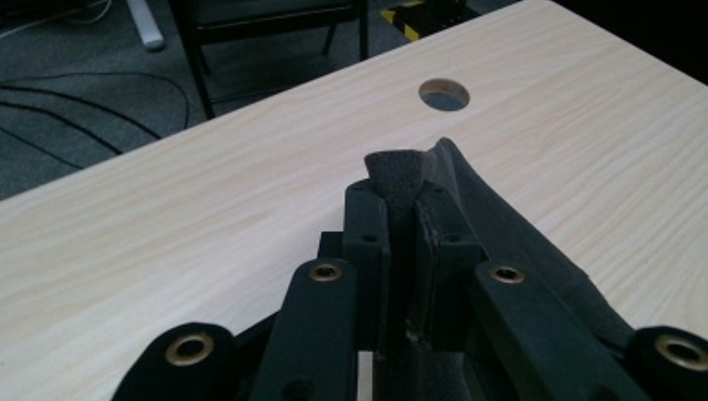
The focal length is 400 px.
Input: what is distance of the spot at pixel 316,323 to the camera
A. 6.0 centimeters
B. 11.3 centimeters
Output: A. 6.0 centimeters
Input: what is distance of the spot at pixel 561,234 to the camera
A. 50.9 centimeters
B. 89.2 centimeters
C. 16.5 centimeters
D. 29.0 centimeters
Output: D. 29.0 centimeters
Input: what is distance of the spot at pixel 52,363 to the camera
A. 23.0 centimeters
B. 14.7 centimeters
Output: A. 23.0 centimeters
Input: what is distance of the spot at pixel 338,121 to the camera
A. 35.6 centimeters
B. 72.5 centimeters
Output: A. 35.6 centimeters
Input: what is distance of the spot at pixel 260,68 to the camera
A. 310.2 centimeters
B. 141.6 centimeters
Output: B. 141.6 centimeters
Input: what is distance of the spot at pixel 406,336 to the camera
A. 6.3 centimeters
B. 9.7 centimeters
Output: B. 9.7 centimeters
